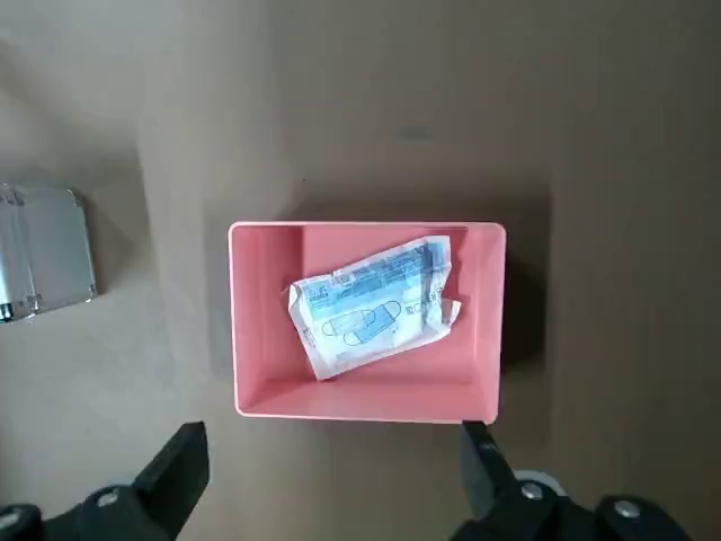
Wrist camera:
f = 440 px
Query: length the wrapped new mask at column 376, row 306 please
Use millimeters.
Result: around 212 mm
Query: For a two-finger grasp, how wide is the wrapped new mask at column 376, row 306 (millimeters)?
Result: around 135 mm
Query: How far away does the pink box at column 365, row 413 sit from the point where this was shot (millimeters)?
Result: around 540 mm
